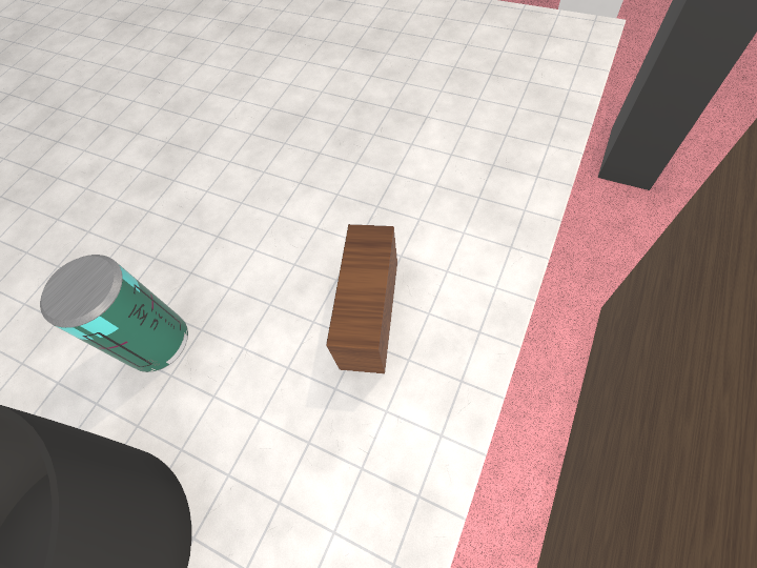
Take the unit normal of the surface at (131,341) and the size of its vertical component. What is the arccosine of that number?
approximately 90 deg

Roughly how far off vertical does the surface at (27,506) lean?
approximately 90 deg

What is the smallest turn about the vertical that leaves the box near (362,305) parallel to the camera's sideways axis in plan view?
approximately 83 deg

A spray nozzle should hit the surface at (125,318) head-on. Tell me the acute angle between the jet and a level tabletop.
approximately 0 deg

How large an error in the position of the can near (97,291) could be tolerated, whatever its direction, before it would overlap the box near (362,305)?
approximately 16 centimeters

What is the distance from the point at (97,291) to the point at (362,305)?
approximately 21 centimeters

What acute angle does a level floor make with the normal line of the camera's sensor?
approximately 61 deg

